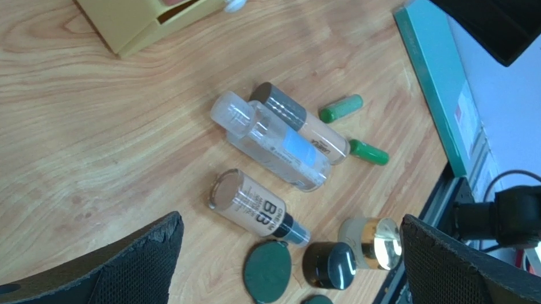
Prompt: Please estimate how far the spot at pixel (133, 149) lies from the spot at pixel (290, 146). Report lengths in centimeters.
Response: 12.3 cm

Prompt: The spot at pixel (294, 166) vs the spot at pixel (494, 48), which is nearer the lens?
Response: the spot at pixel (494, 48)

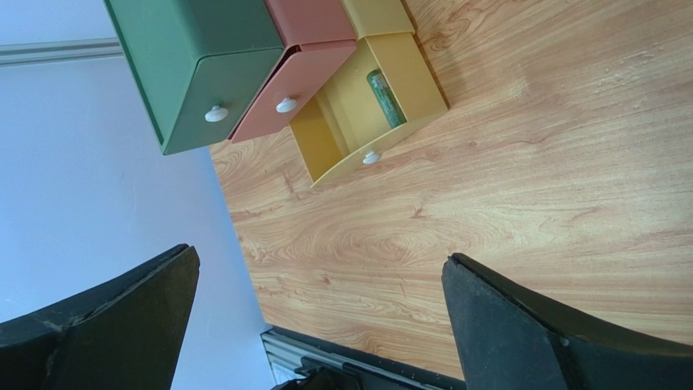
Prompt: Please estimate how far the spot at pixel (410, 317) lies from the spot at pixel (270, 102). Report lengths in centimeters.
Response: 32.1 cm

Prompt: The spot at pixel (410, 317) vs the spot at pixel (78, 238), which is nearer the lens?
Response: the spot at pixel (410, 317)

